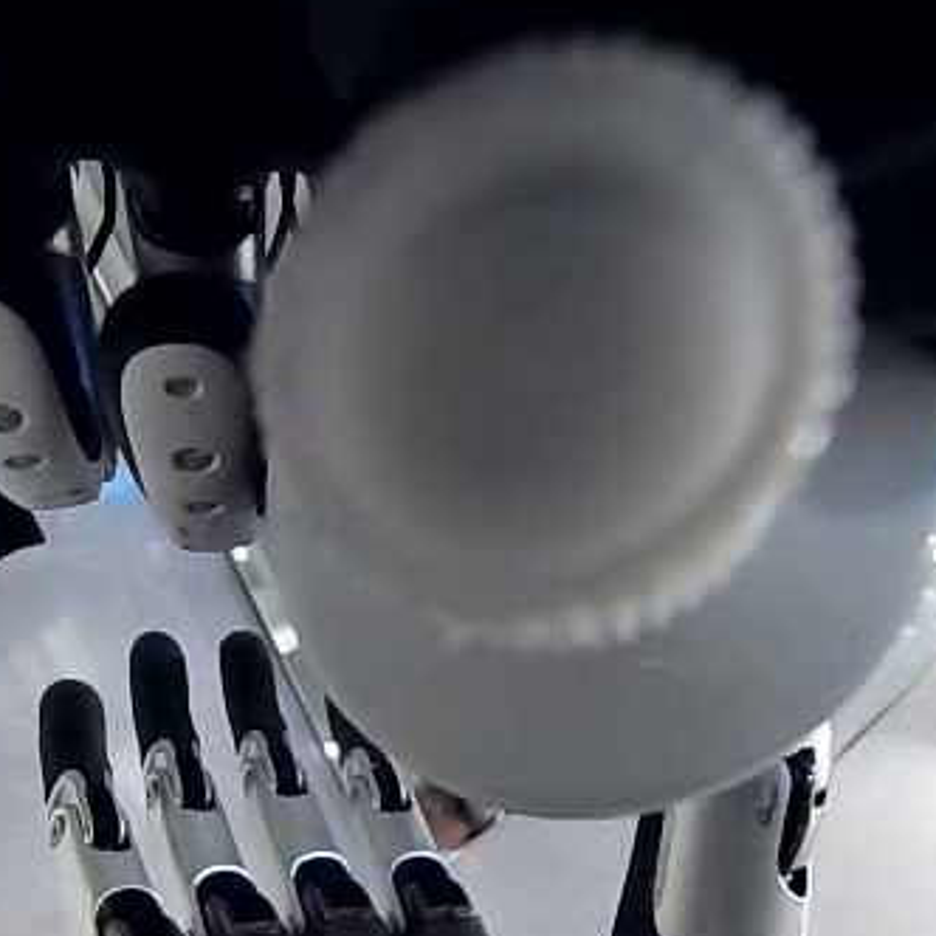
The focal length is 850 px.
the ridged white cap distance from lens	5.6 cm
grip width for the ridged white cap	3.8 cm
